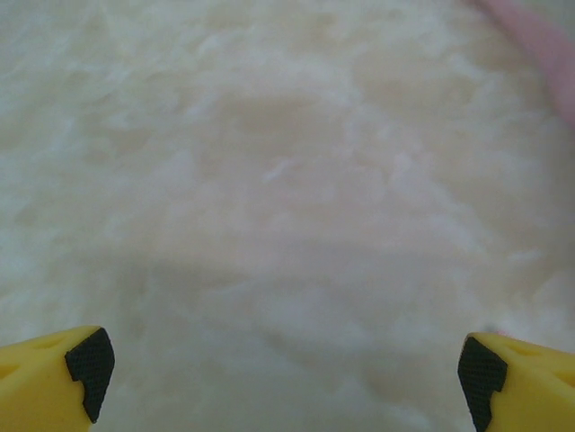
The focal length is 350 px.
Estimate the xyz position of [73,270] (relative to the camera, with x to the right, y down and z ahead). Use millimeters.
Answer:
(-91, 22, 153)

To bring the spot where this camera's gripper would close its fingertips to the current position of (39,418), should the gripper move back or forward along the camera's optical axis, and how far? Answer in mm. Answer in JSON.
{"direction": "back", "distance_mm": 24}

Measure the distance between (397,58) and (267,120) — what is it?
94 millimetres

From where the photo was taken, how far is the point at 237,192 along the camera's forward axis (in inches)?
6.73

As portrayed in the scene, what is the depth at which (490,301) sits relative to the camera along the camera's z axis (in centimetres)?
14.5

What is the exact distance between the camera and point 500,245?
0.156 metres

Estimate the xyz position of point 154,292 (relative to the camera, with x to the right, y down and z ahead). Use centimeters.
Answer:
(-5.3, 3.1, 14.8)

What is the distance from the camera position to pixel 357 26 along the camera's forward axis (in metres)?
0.231

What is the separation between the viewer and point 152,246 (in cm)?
15.8

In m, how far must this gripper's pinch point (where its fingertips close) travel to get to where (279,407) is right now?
0.048

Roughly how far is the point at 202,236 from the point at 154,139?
0.065m

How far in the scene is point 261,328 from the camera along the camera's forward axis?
0.461 feet

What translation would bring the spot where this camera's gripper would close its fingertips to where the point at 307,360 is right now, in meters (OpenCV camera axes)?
(0.009, 0.020, 0.041)

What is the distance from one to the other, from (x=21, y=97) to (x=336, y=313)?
21.3cm

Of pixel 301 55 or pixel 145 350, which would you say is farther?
pixel 301 55

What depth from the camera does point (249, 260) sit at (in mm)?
154

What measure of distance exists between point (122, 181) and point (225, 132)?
0.189ft

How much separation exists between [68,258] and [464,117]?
21.1 cm

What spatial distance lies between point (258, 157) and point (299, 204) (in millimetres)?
34

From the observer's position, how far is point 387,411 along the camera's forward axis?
0.415ft

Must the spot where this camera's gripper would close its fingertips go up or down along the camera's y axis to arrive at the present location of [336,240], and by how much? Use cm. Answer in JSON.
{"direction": "up", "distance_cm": 2.5}

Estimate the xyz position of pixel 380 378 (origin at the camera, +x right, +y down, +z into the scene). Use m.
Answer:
(0.037, 0.060, 0.132)

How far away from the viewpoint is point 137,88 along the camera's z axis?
20.5cm

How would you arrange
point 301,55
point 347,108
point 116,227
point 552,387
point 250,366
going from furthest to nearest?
1. point 301,55
2. point 347,108
3. point 116,227
4. point 250,366
5. point 552,387

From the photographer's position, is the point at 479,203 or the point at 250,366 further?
the point at 479,203

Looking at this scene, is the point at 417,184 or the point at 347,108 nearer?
the point at 417,184

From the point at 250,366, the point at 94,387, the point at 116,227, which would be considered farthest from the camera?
the point at 116,227
